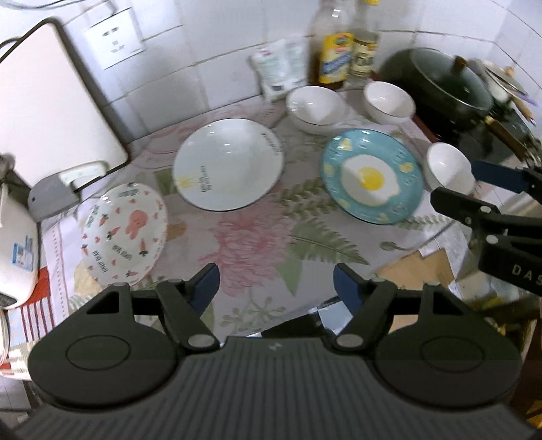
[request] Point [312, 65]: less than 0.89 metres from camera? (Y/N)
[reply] Y
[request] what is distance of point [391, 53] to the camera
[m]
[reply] Around 0.564 metres
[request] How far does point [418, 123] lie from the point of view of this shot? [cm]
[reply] Around 52.6 centimetres
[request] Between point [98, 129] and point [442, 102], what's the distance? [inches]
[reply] Around 28.4 inches
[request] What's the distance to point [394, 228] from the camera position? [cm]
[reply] Around 41.5 centimetres
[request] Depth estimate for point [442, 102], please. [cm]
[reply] Around 44.3 centimetres
